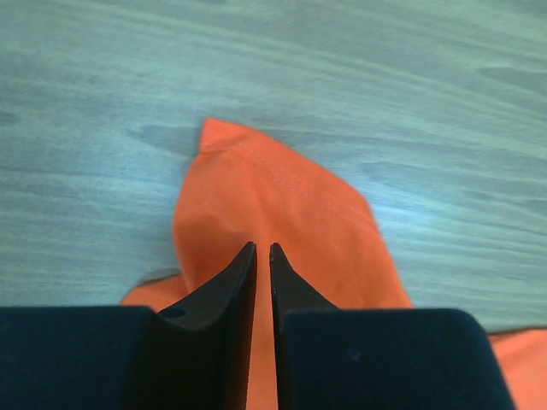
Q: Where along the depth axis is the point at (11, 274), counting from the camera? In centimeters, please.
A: about 16.0 cm
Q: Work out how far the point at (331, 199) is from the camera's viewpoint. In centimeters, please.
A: about 18.2 cm
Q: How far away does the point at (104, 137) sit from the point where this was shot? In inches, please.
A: about 6.3 in
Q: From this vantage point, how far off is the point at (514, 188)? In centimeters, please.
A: about 20.7 cm
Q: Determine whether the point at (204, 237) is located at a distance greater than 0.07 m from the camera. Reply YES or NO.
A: YES
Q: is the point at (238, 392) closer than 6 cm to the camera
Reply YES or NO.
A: NO
